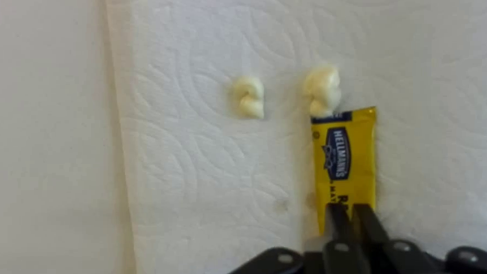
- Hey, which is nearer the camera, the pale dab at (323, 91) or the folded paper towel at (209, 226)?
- I'd say the pale dab.
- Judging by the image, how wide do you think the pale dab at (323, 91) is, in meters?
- 0.016 meters wide.
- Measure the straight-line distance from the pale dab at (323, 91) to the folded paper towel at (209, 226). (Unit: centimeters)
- Best guess: 8.6 centimeters.
